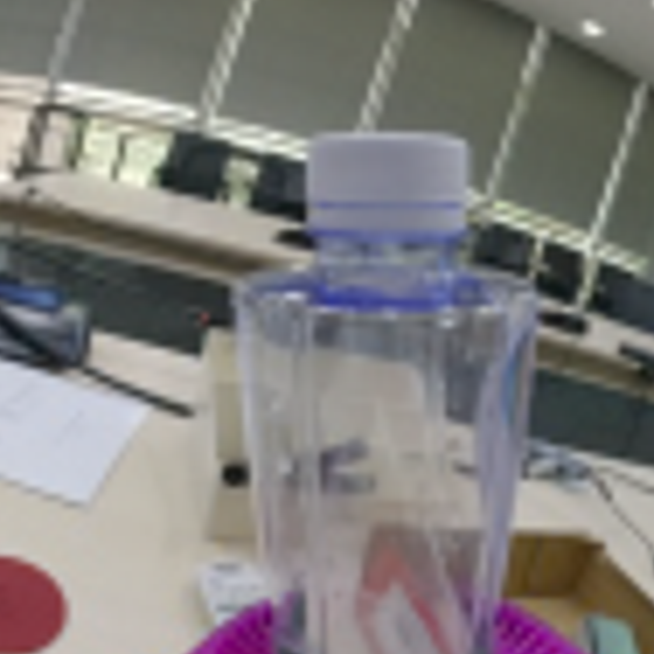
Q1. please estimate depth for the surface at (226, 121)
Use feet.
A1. Approximately 16.3 ft

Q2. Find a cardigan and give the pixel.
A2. This photo doesn't show any cardigan.

